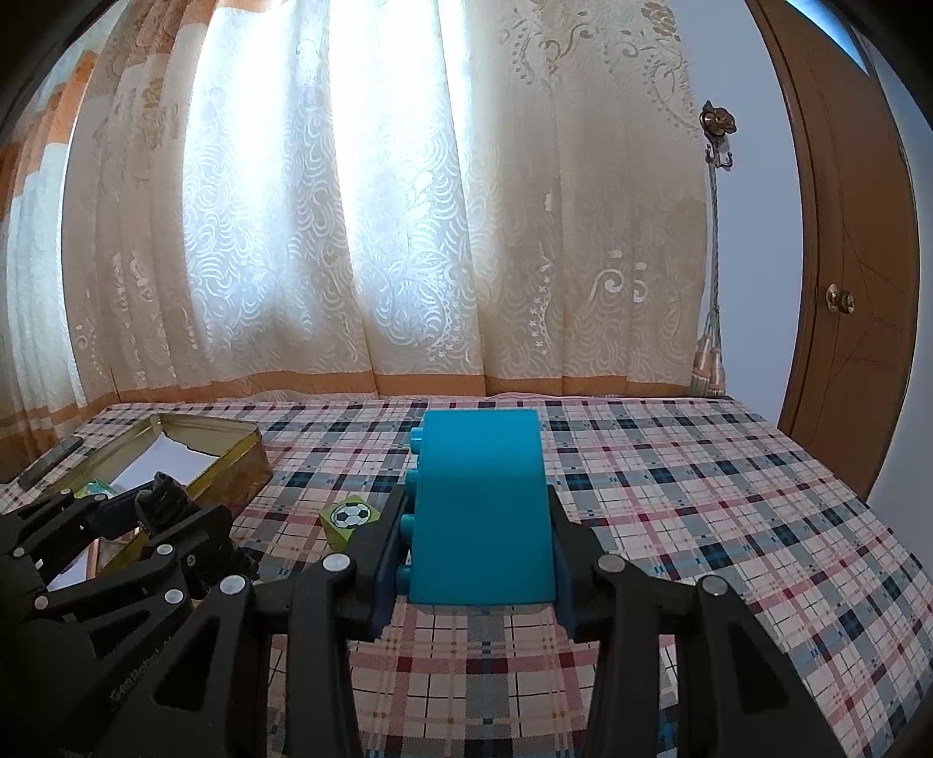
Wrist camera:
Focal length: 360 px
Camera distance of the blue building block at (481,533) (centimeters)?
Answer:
9.0
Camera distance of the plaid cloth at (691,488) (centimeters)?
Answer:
27.3
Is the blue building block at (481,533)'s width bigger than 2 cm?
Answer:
Yes.
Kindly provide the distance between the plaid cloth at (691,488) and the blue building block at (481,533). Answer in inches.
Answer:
10.7
